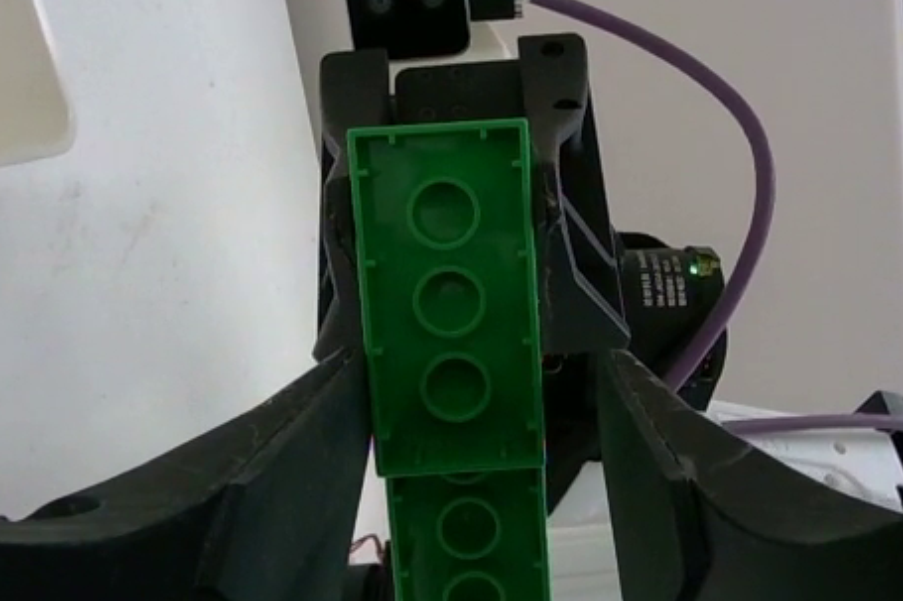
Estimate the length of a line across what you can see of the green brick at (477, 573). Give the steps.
True size ~ 3.0 cm
Edge pixels: (395, 579), (546, 569)
Apparent size = sqrt((546 - 395)**2 + (579 - 569)**2) = 151 px
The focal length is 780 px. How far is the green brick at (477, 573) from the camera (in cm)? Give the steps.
Depth = focal length * true size / apparent size = 780 * 3.0 / 151 = 15.5 cm
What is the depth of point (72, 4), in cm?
38.7
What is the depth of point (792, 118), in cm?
72.6
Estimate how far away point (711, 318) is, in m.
0.29
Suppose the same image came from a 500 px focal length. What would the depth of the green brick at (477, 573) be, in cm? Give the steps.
Depth = focal length * true size / apparent size = 500 * 3.0 / 151 = 9.9 cm
